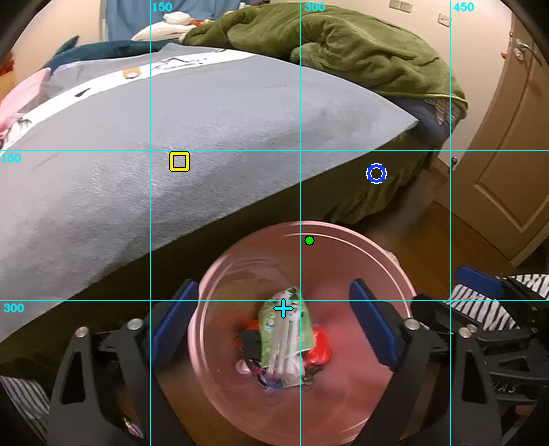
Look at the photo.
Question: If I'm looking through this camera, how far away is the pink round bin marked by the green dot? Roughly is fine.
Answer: approx. 26 centimetres

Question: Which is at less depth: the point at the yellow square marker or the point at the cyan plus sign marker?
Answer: the point at the yellow square marker

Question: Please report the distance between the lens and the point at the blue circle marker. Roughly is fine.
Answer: approx. 37 centimetres

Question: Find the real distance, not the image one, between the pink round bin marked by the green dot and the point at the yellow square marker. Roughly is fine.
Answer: approx. 17 centimetres

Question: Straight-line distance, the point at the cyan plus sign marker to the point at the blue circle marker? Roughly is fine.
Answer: approx. 31 centimetres

